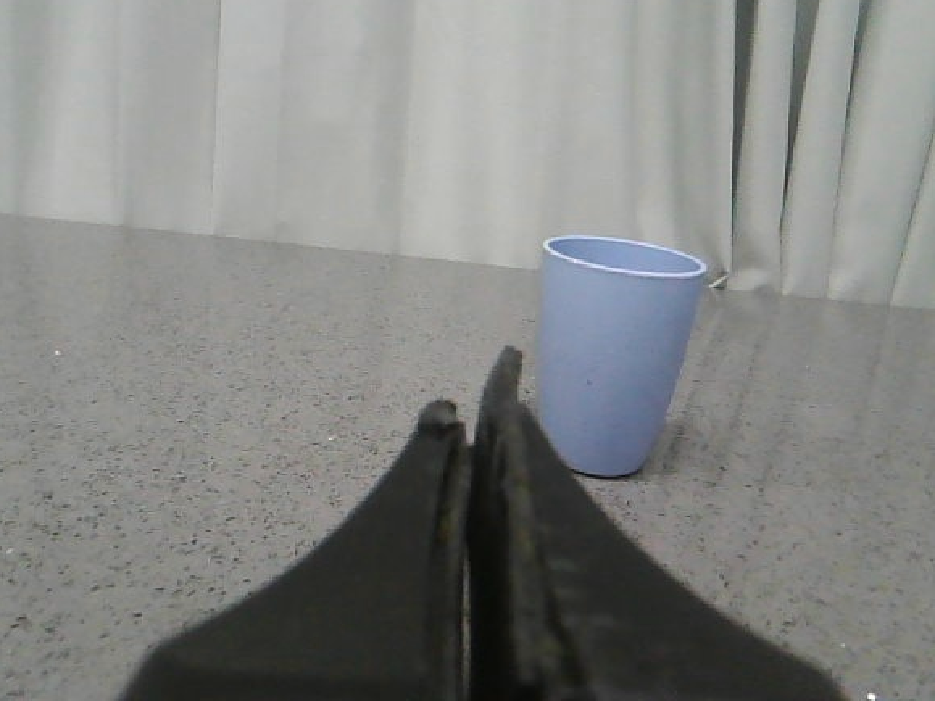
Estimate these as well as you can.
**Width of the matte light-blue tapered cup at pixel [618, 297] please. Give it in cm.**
~6.6 centimetres

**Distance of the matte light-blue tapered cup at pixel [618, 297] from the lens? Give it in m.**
~0.349 metres

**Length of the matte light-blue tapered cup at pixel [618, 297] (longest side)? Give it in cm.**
~12.2 centimetres

